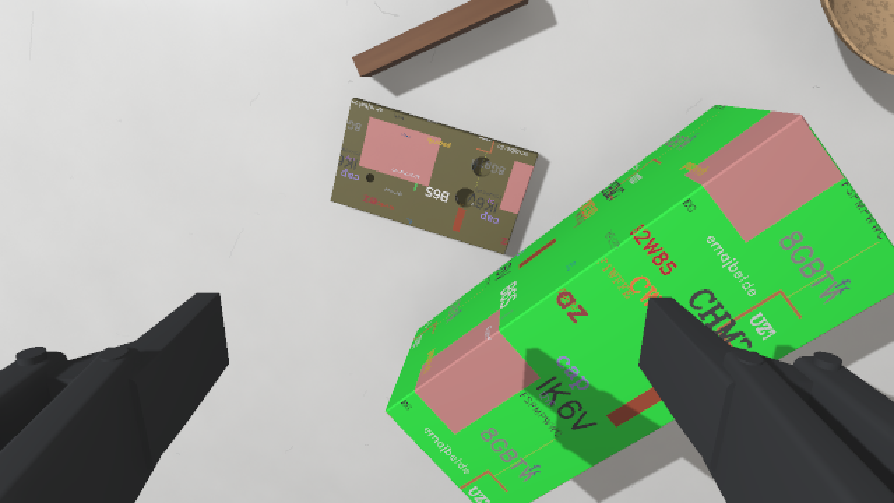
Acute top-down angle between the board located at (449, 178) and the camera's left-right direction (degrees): 16 degrees
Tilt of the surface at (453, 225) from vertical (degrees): 90 degrees
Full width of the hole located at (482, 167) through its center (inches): 0.5 inches
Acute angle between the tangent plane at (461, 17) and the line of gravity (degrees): 89 degrees
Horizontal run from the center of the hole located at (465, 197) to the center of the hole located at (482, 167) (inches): 0.8 inches
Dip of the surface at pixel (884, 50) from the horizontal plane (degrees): 46 degrees
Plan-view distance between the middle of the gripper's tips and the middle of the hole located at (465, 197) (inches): 0.4 inches
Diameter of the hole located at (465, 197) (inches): 0.5 inches
